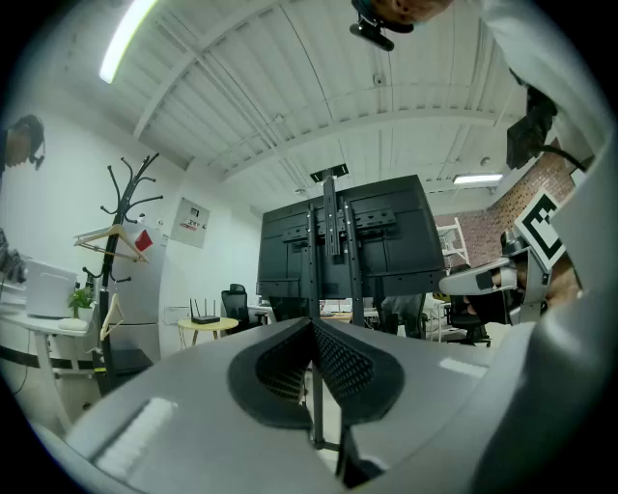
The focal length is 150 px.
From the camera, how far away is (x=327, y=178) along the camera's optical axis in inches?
34.04

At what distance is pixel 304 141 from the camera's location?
159.6 cm

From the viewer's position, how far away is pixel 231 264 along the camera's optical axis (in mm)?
2258

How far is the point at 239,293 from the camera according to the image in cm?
226.0

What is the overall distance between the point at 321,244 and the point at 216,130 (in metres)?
2.042

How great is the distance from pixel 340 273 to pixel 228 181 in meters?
2.402

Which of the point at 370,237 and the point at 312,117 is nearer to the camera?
the point at 370,237

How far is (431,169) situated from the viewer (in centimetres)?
196.1

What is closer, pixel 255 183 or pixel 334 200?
pixel 334 200

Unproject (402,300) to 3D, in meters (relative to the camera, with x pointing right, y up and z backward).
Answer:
(1.051, -0.590, -1.417)

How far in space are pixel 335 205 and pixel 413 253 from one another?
483 mm

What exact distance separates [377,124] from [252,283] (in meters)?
3.143

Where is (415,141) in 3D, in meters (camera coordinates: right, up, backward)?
(1.534, 1.533, -1.522)

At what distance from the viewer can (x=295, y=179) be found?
8.012ft

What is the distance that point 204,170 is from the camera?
1827mm

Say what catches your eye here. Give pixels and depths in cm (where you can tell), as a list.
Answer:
- round table [211, 327]: 103.9 cm
- coat rack [115, 240]
- screen stand [332, 242]: 74.8 cm

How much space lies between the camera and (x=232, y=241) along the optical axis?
2356mm
